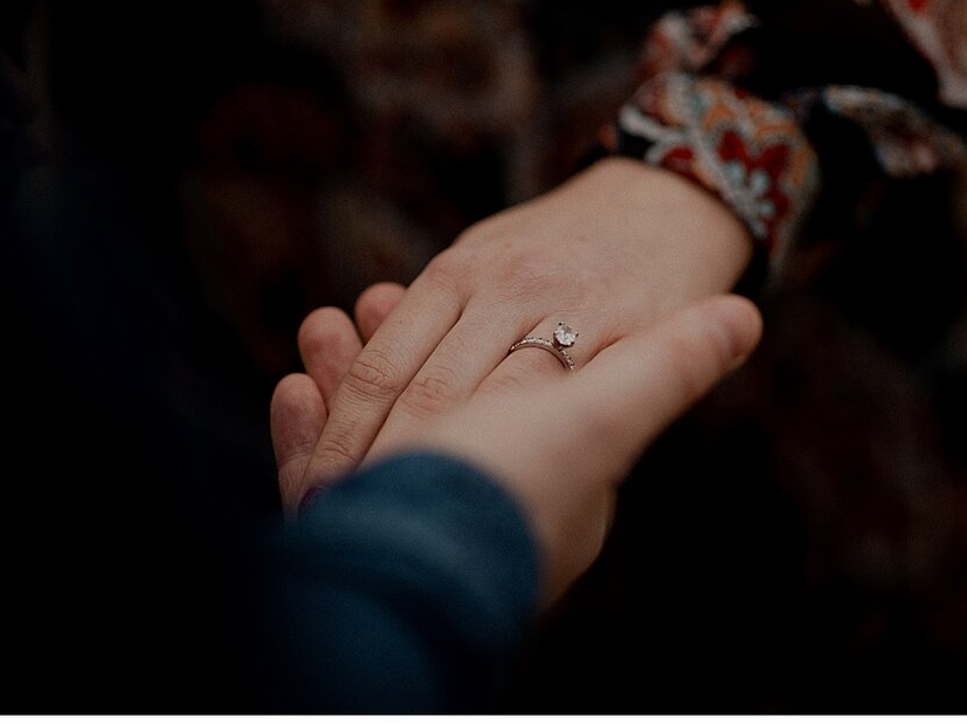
If I'm looking through this camera, how far away is the ring setting near [552, 344]? Measure in cm. Answer: About 30.1 cm.
